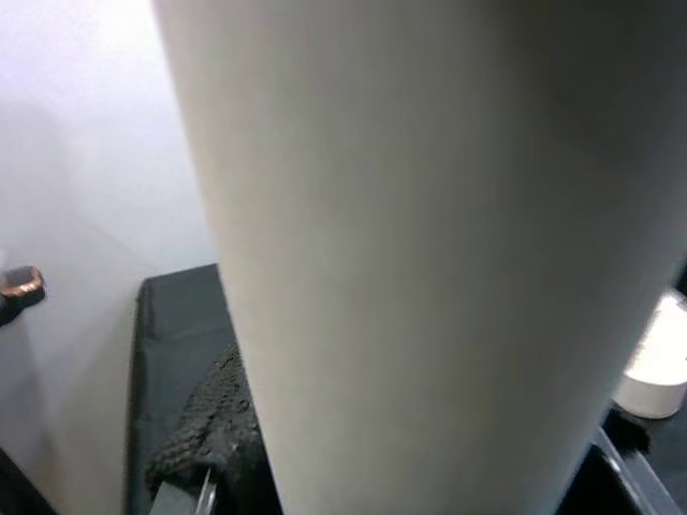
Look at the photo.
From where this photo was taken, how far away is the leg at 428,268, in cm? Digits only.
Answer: 5.2
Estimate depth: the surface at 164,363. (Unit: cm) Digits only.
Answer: 43.8
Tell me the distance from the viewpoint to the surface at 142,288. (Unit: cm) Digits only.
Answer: 61.3
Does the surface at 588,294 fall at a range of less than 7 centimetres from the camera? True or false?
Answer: true
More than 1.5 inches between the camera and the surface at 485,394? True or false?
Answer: true
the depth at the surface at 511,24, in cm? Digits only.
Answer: 4.5
